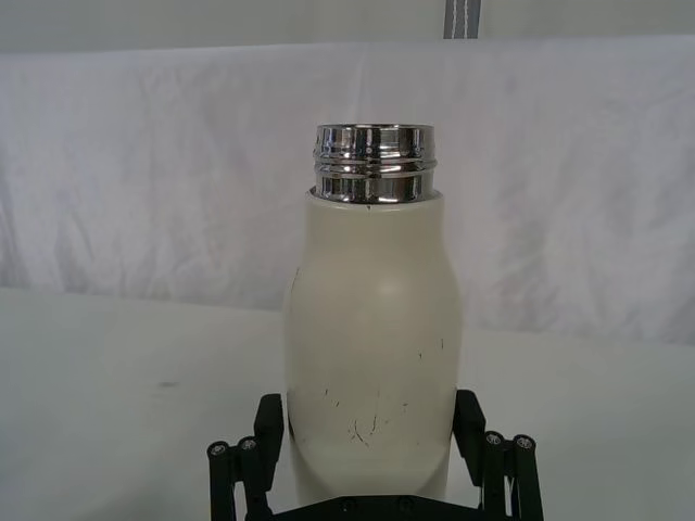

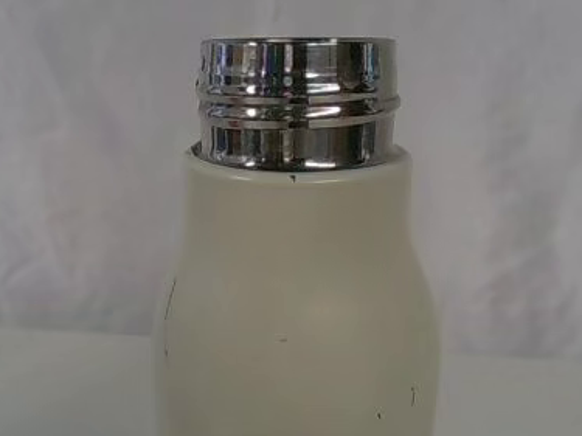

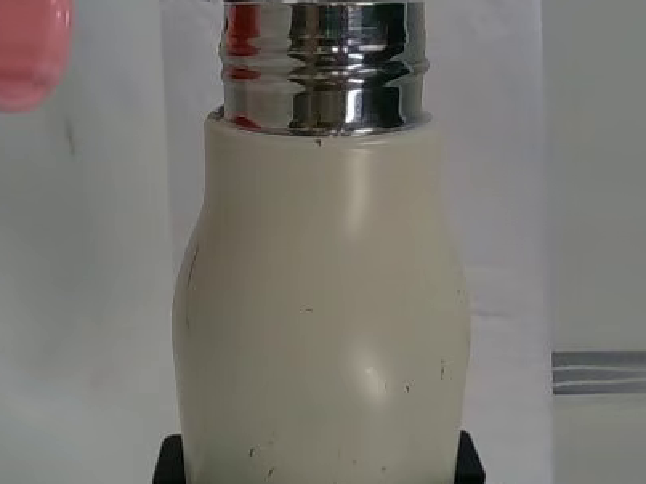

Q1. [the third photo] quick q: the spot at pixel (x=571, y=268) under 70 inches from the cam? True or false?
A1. True

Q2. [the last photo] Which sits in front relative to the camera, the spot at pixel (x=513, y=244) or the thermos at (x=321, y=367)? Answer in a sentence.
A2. Between the spot at pixel (x=513, y=244) and the thermos at (x=321, y=367), the one closer to the camera is the thermos at (x=321, y=367).

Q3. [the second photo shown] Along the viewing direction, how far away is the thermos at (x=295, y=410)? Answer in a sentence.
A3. From the look of it, the thermos at (x=295, y=410) is 4.6 inches from the camera.

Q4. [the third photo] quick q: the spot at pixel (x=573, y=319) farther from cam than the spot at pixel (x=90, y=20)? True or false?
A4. True

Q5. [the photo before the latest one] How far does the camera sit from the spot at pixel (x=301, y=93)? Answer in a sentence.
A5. The distance between the lens and the spot at pixel (x=301, y=93) is 4.5 inches.

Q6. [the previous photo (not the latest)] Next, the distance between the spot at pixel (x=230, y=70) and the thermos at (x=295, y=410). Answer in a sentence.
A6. The segment joining the spot at pixel (x=230, y=70) and the thermos at (x=295, y=410) has a length of 2.6 inches.

